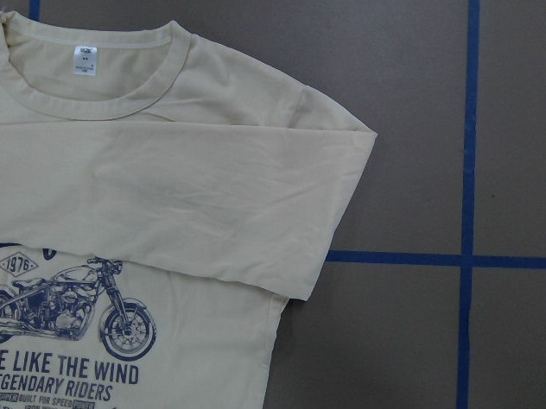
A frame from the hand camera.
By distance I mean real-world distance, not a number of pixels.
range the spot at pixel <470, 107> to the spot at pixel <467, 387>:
9.6 in
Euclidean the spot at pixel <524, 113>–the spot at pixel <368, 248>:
7.1 in
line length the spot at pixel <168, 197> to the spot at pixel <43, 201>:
4.5 in
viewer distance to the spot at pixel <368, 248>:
13.8 in
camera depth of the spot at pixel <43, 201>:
14.1 in
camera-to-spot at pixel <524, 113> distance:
13.6 in
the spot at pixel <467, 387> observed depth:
13.5 in
